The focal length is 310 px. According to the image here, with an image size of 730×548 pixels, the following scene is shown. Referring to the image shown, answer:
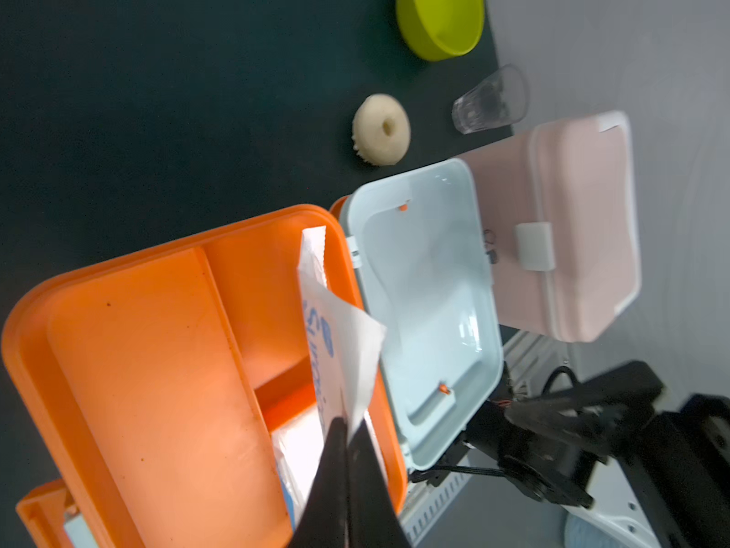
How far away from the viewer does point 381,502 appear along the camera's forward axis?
0.214 ft

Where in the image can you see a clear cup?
[489,102]

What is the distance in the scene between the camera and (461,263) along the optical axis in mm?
308

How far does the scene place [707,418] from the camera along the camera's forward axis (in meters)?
0.173

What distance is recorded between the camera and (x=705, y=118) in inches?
14.91

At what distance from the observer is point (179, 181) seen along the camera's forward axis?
0.799 ft

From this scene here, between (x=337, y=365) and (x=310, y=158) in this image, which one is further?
(x=310, y=158)

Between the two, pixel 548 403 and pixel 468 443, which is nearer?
pixel 548 403

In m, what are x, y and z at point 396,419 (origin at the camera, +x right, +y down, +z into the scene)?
(0.023, 0.103, 0.237)

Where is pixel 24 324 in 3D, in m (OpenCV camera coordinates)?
(-0.139, 0.019, 0.116)

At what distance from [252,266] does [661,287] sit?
1.924 ft

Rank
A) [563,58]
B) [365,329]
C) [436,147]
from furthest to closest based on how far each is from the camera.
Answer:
[563,58] > [436,147] > [365,329]

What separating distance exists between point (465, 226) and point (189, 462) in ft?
0.912

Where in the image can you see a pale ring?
[381,129]

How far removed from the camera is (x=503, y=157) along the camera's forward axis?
0.330 m

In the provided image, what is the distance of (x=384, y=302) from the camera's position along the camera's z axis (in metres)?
0.242

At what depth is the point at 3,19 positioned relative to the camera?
0.181m

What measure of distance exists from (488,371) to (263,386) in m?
0.238

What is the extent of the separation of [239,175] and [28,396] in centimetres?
20.3
